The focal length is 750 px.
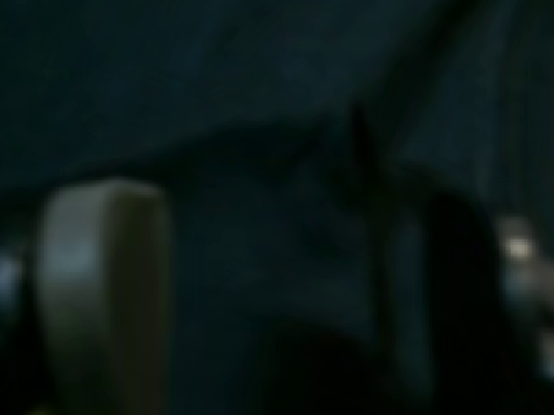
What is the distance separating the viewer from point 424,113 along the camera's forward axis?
0.503ft

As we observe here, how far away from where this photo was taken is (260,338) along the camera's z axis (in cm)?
14.0

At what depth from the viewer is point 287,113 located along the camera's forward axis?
15.0 centimetres

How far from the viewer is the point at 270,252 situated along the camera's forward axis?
14.5 cm

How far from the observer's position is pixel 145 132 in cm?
15.5

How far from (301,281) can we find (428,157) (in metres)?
0.035

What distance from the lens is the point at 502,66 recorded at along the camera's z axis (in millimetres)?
156

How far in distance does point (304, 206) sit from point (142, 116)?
3.8 centimetres

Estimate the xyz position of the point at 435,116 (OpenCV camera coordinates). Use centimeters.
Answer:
(3.2, -1.8, 15.3)

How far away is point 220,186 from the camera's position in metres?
0.149

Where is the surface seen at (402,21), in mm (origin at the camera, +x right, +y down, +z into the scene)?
(25, -37, 157)

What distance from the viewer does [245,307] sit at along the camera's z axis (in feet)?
0.464

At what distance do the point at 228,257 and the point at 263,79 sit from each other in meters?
0.037

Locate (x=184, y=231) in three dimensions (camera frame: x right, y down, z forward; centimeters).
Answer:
(-1.8, 0.5, 14.6)

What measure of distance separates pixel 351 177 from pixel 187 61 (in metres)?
0.042

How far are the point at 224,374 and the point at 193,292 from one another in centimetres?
1.7

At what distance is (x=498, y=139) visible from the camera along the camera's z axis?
15.1 cm
